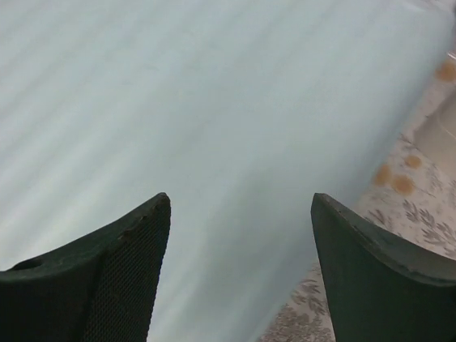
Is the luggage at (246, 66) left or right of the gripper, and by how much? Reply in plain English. Measured left/right from the fingertips, the luggage at (246, 66) sits 0.3 centimetres to the right.
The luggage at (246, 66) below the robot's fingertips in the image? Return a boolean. False.
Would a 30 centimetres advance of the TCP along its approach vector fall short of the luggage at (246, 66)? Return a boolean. False
